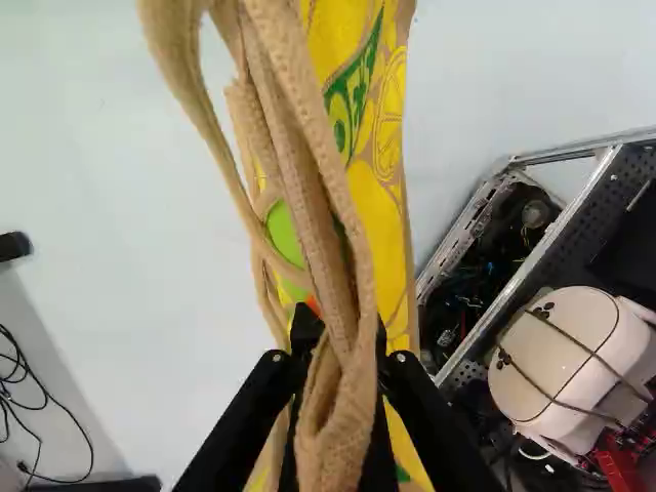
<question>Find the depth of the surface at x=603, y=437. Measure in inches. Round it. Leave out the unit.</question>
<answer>9</answer>
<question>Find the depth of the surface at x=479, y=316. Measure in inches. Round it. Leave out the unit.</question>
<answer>20</answer>
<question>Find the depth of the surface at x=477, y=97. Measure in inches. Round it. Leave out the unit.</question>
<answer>22</answer>
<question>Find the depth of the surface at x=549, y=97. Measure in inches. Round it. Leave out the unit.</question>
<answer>22</answer>
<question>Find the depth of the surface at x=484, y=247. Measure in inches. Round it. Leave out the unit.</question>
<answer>21</answer>
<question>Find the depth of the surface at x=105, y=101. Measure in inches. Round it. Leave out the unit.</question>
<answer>22</answer>
